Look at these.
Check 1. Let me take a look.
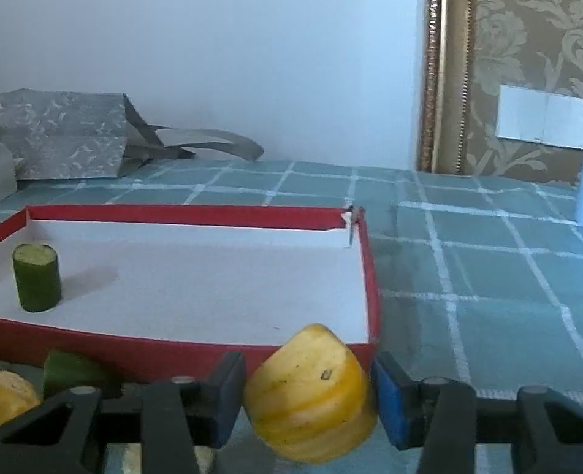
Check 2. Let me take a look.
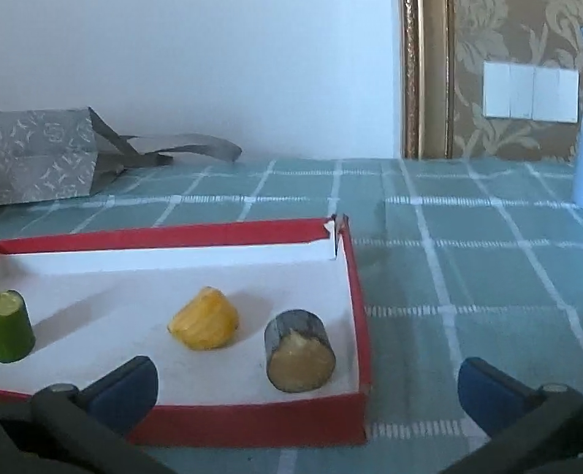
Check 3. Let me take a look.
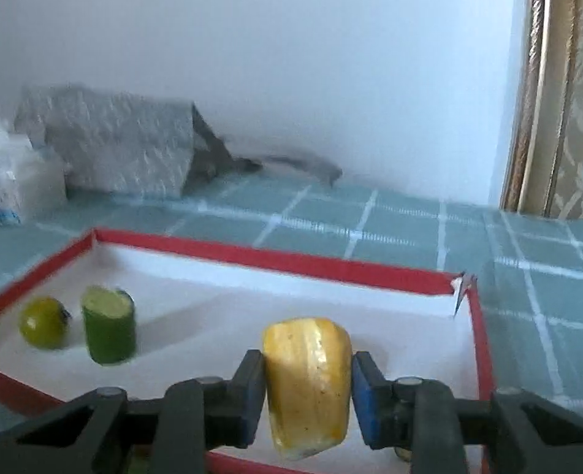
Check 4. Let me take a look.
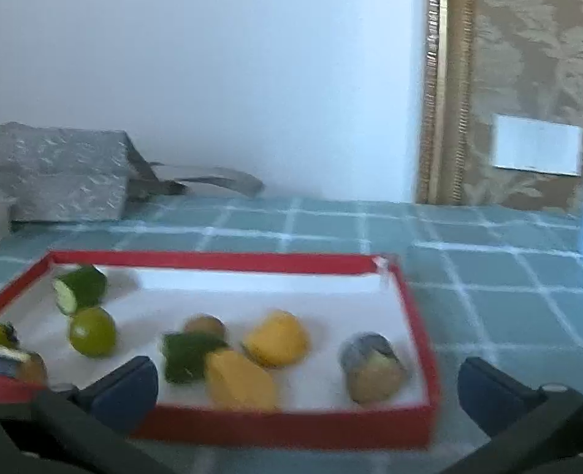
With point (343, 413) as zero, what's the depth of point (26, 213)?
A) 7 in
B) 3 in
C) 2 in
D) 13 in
D
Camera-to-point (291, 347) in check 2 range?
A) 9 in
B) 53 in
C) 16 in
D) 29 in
A
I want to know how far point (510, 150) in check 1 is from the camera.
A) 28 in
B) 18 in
A
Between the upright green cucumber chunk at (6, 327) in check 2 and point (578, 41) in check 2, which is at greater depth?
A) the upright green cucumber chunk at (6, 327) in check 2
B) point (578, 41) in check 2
B
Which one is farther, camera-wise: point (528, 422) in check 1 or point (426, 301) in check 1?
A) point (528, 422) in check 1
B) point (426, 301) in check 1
B
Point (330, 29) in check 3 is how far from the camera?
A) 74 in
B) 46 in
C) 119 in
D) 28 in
D
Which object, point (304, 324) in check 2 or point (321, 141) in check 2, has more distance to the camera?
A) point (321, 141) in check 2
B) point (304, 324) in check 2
A
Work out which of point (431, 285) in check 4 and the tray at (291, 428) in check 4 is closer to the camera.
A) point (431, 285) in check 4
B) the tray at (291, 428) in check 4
B
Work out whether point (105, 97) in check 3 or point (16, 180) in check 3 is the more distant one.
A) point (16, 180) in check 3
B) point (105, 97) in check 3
B
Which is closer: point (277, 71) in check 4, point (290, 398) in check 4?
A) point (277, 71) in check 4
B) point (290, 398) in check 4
B
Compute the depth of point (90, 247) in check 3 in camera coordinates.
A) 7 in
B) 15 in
B
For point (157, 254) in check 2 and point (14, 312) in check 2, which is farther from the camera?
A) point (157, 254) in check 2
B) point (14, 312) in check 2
A
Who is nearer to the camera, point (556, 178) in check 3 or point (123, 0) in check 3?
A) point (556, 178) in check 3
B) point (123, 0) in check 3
A
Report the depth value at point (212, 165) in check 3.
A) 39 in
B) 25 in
B
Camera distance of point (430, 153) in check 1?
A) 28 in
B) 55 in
A
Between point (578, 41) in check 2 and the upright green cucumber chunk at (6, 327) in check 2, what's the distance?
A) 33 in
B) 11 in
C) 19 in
A
